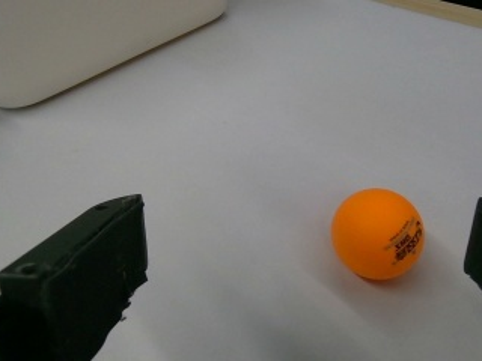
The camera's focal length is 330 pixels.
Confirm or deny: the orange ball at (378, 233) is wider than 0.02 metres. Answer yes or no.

Yes

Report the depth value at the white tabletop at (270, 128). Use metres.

0.226 metres

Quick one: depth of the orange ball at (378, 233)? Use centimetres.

13.2 centimetres

